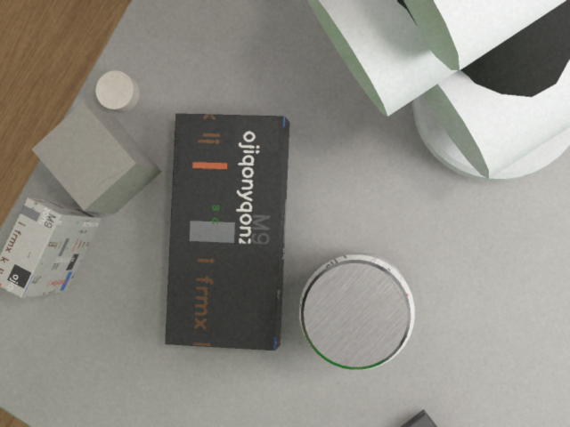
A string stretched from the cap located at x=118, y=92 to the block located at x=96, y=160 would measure 0.08 m.
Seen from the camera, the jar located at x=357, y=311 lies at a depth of 0.50 m.
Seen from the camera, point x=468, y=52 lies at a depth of 0.40 m.
